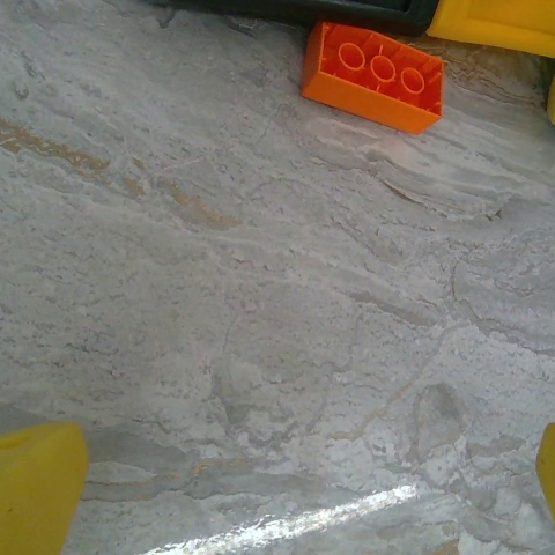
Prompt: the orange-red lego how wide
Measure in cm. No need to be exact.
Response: 4

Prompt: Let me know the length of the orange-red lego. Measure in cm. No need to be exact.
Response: 7

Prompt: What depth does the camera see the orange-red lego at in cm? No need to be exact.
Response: 20

